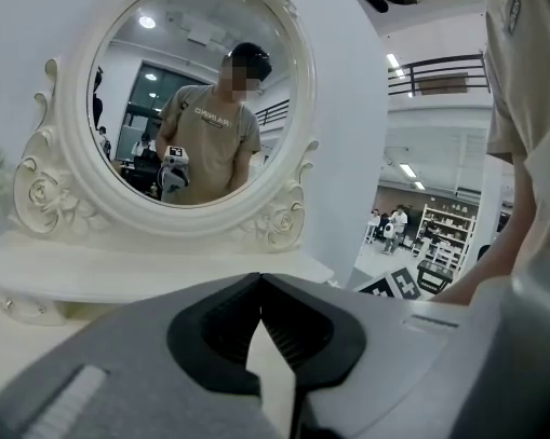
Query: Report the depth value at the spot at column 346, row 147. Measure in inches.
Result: 22.3 inches.
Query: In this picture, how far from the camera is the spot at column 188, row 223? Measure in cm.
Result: 28.7 centimeters.
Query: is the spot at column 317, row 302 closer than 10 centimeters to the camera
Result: Yes.
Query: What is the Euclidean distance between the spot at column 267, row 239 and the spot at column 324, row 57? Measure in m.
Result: 0.620 meters.
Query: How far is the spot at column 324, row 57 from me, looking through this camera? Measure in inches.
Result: 14.9 inches.
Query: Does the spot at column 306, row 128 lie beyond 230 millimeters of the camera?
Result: Yes.
